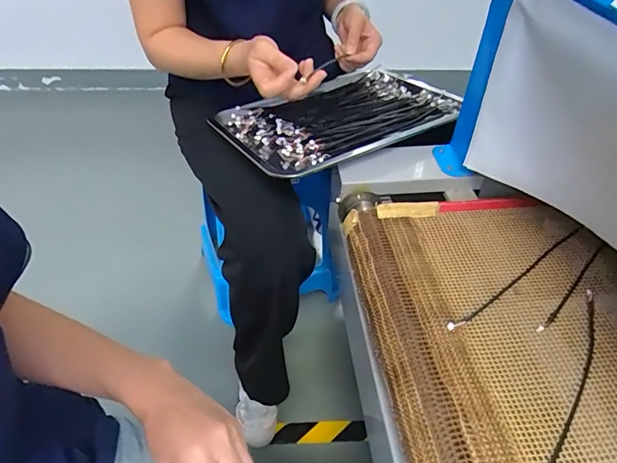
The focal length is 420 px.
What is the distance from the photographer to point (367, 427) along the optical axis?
0.938 m

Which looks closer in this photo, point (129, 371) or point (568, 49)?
point (129, 371)

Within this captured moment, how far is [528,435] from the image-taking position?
375 millimetres

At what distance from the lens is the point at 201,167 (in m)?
0.781

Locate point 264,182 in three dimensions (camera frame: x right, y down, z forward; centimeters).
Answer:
(-6.7, -7.5, 65.0)

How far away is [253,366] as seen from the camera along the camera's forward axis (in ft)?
2.614

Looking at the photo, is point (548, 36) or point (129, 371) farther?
point (548, 36)

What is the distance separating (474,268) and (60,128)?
2199 millimetres

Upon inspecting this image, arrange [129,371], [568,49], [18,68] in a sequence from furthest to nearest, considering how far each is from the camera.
[18,68] > [568,49] > [129,371]

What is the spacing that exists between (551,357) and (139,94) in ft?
6.870

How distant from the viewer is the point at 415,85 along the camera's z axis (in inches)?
31.96

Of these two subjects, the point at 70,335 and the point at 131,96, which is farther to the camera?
the point at 131,96

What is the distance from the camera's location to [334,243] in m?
1.056

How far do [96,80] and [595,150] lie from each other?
214.8cm

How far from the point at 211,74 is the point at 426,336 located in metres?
0.527

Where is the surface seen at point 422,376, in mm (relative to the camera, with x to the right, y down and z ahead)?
(111, 141, 413)

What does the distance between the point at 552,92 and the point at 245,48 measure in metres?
0.410

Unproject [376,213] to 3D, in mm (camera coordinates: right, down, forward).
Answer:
(92, -25, 574)

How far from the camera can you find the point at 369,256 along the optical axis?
0.529 meters

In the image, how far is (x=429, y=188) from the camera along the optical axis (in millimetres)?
620

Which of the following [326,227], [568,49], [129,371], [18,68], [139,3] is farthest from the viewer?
[18,68]

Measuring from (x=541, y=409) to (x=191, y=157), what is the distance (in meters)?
0.676

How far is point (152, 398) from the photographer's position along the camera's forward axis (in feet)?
1.046
